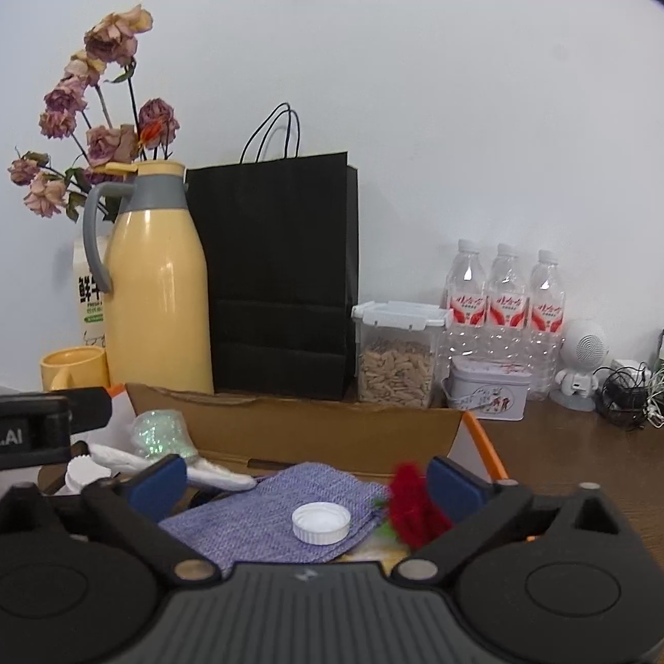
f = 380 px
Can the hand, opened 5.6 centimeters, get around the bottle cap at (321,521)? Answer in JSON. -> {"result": true}
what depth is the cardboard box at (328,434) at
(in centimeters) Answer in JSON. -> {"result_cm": 33.0}
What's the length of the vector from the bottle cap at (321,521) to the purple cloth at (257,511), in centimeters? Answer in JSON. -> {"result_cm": 4.2}
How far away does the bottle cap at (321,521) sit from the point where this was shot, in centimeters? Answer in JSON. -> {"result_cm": 18.2}
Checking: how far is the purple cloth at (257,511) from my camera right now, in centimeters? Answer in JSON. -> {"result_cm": 20.4}
